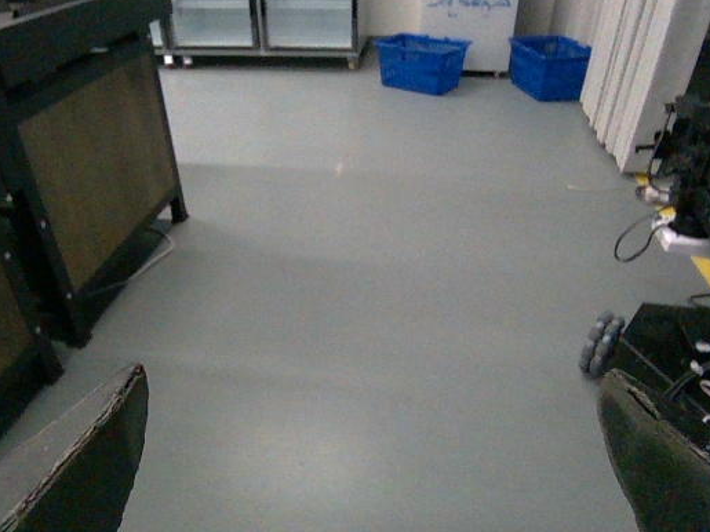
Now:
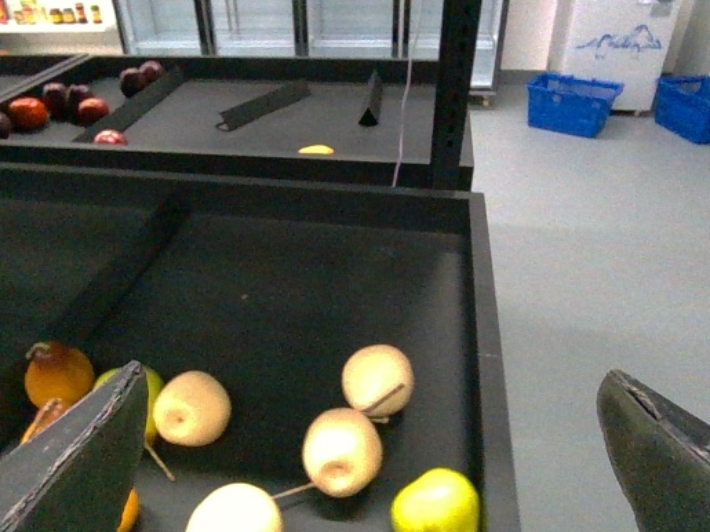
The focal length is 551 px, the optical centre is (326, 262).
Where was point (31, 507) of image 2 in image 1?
on the gripper
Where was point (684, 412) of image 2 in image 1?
on the gripper
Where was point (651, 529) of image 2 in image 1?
on the gripper
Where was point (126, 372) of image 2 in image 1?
on the gripper
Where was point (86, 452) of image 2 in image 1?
on the gripper
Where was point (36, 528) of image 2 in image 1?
on the gripper
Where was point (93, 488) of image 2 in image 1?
on the gripper
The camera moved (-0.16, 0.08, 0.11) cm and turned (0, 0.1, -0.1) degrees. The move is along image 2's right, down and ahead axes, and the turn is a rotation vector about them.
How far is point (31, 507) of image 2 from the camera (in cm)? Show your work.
Match in image 1: it moves with the camera, so can't triangulate
Estimated depth ≈ 6.7 cm
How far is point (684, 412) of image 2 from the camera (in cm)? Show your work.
Match in image 1: it moves with the camera, so can't triangulate
Estimated depth ≈ 8.6 cm
